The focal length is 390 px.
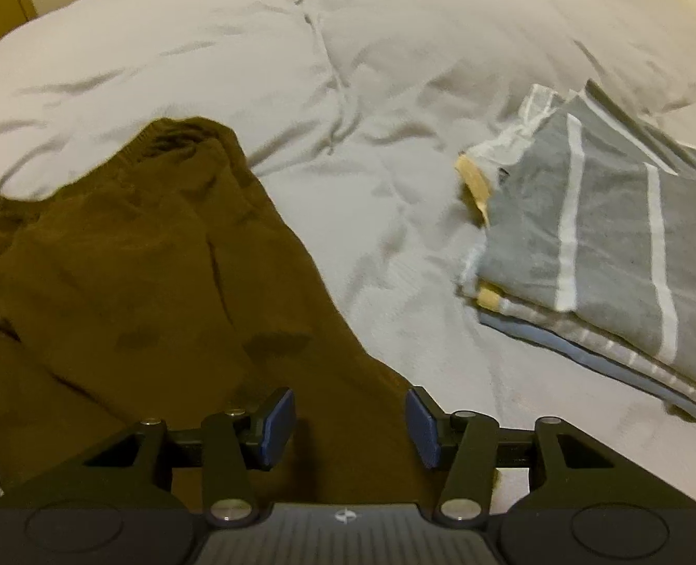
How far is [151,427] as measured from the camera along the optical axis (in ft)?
0.27

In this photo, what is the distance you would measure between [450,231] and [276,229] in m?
0.12

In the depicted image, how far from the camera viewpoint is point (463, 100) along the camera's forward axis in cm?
32.8

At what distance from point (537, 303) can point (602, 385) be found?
64 millimetres

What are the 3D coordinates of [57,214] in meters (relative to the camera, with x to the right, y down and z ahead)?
(-0.238, -0.061, 0.243)

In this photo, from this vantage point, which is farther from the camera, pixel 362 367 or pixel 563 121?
pixel 563 121

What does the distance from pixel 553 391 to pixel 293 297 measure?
0.15 m

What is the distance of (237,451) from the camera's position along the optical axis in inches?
2.95

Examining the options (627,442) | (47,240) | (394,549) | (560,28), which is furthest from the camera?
(560,28)

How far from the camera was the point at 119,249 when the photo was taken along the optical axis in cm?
21.7

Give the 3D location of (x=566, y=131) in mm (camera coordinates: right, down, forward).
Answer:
(189, -136, 274)

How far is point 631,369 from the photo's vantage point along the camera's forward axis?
7.05 inches

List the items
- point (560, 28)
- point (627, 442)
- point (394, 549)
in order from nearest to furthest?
point (394, 549) < point (627, 442) < point (560, 28)

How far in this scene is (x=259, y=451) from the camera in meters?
0.09

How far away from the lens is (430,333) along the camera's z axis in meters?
0.20

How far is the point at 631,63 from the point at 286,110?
16.35 inches

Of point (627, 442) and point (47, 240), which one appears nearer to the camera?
point (627, 442)

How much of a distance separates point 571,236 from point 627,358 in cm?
9.0

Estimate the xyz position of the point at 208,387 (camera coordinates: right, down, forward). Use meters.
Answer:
(-0.067, 0.049, 0.168)

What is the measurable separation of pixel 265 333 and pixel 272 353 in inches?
0.46

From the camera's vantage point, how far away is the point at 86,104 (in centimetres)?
34.8

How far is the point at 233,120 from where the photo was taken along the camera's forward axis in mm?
308

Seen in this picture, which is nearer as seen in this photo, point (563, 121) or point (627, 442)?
point (627, 442)
